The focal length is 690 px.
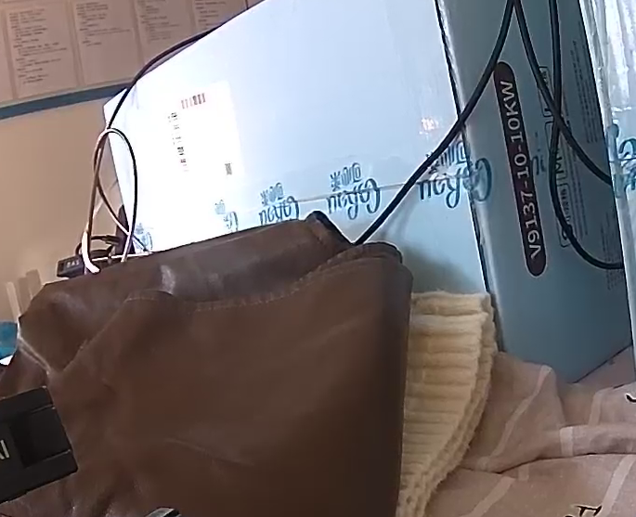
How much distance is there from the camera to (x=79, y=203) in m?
2.026

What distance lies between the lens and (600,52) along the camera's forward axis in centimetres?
26.7

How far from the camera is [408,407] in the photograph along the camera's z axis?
303 millimetres

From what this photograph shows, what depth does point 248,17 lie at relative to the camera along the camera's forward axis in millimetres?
460

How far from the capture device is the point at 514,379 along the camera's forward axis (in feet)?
1.088

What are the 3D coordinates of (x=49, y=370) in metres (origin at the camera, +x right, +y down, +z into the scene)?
(-0.158, 0.061, 0.381)

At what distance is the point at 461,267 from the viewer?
36.0 centimetres

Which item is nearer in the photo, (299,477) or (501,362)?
(299,477)

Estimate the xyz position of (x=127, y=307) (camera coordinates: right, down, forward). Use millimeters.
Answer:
(-106, 25, 376)

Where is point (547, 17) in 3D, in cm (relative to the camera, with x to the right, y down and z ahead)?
(12.8, -14.4, 37.1)

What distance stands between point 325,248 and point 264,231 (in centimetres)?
4.2

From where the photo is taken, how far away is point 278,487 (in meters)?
0.231

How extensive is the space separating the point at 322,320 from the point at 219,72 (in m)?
0.263

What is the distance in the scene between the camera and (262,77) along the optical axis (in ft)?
1.523

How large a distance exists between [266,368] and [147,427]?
5.9cm

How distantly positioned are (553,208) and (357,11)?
0.157 m

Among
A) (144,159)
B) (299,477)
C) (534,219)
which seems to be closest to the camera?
(299,477)

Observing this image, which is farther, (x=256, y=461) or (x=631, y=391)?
(x=631, y=391)

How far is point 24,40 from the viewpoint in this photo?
1.917 metres

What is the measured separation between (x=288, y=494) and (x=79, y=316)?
22.6 centimetres

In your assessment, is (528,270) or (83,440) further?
(528,270)

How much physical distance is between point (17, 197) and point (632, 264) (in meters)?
1.925

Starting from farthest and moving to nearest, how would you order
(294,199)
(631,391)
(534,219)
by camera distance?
(294,199) > (534,219) > (631,391)
